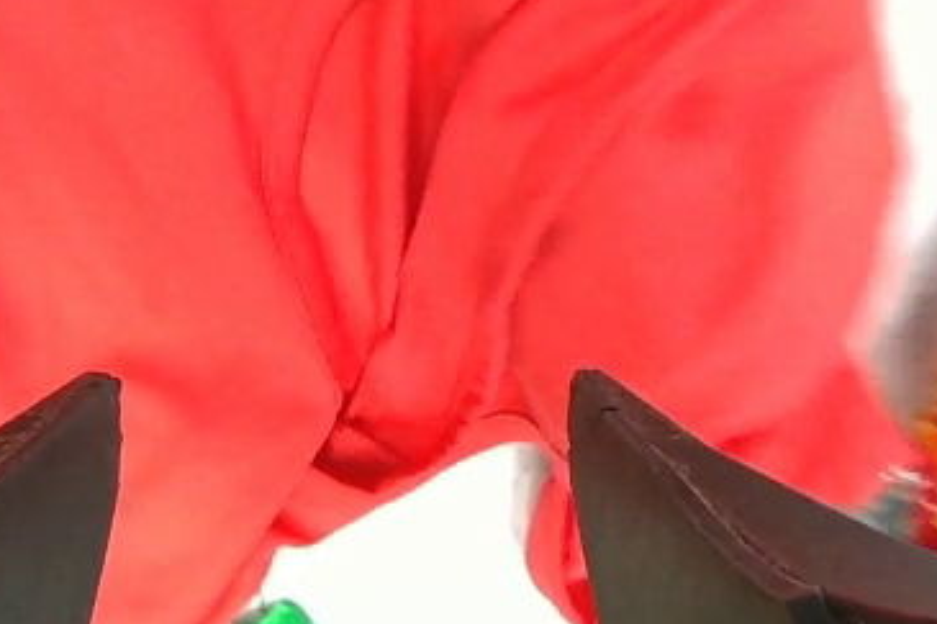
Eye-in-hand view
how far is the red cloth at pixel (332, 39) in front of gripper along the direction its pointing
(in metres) Approx. 0.095 metres
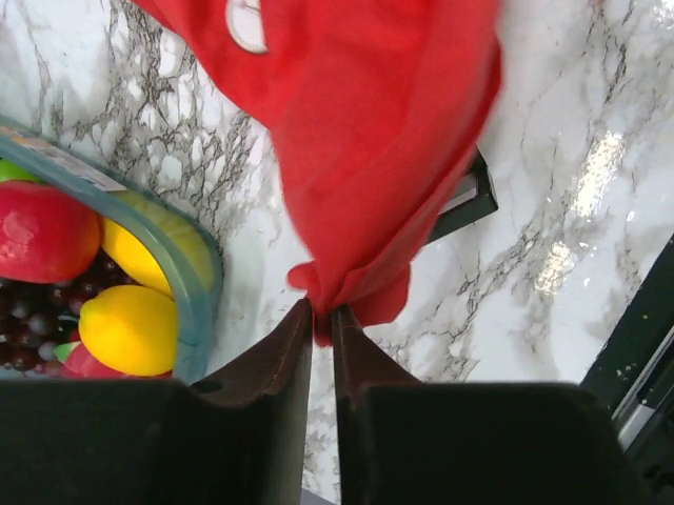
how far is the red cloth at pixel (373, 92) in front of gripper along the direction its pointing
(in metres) Approx. 0.126 metres
